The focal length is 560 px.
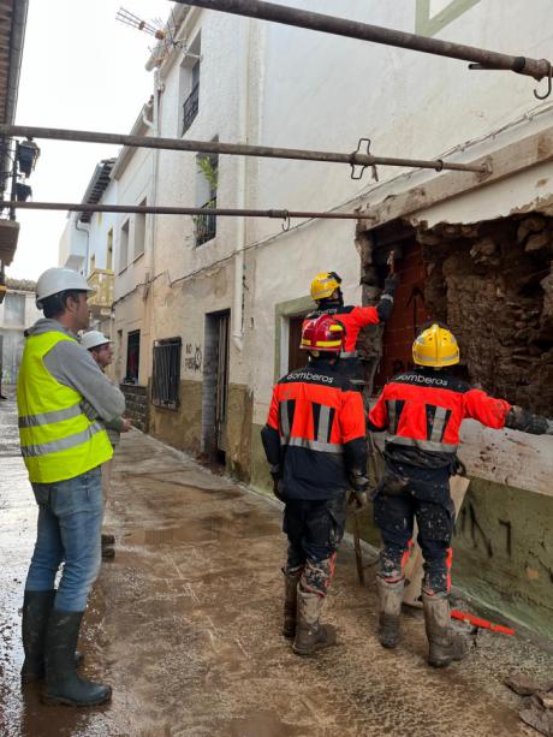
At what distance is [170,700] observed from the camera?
8.18 ft

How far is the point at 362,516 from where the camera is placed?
486 cm

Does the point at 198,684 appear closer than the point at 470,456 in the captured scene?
Yes

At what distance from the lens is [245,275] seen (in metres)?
7.48

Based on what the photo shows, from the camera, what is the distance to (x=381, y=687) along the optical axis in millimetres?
2629

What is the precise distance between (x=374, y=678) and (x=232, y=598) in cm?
121

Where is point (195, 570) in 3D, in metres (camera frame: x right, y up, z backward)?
(-0.60, -1.49, -4.13)

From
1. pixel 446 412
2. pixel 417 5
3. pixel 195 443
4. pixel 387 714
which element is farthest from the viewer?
pixel 195 443

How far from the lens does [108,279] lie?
16.7 meters

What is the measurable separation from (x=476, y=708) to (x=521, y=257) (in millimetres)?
2494

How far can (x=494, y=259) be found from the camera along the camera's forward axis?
363cm

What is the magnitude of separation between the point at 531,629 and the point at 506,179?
2.67 m

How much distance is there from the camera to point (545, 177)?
126 inches

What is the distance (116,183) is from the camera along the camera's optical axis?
16.8 m

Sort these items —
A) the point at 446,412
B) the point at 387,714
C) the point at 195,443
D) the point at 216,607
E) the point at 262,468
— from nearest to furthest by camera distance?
1. the point at 387,714
2. the point at 446,412
3. the point at 216,607
4. the point at 262,468
5. the point at 195,443

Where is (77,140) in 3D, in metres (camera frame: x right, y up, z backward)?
(-1.02, 1.17, -2.87)

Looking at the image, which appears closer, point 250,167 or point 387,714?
point 387,714

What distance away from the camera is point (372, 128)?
4.89 m

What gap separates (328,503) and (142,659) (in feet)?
4.05

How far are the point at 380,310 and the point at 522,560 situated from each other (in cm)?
177

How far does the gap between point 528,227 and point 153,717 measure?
3207 mm

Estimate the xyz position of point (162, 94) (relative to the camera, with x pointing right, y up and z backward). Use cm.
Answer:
(-245, 592, -1208)

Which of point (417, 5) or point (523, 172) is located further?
point (417, 5)
